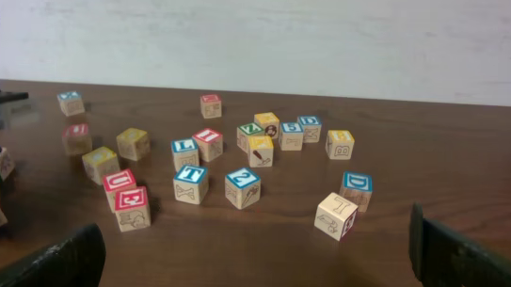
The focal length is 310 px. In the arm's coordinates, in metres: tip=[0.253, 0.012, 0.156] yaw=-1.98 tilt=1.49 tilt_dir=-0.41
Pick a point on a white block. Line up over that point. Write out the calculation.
White block: pixel (336, 215)
Going straight down, the gripper lands: below the image
Offset right in the image ≈ 0.080 m
Offset up in the image ≈ 0.157 m
Image right, in the arm's axes = (cos(yaw), sin(yaw)) = (cos(-1.98), sin(-1.98)) = (-0.398, -0.917)
Image up, in the arm's axes = (-sin(yaw), cos(yaw)) = (0.917, -0.398)
Move = offset right × image right + offset up × image up = 0.080 × (-0.398, -0.917) + 0.157 × (0.917, -0.398) = (0.112, -0.136) m
Goal = tip + move = (0.253, 0.012) + (0.112, -0.136) = (0.365, -0.124) m
Length of the move = √(0.112² + (-0.136)²) = 0.176 m
Lined up to begin with (within 0.02 m)? 0.176 ≥ 0.02, so no
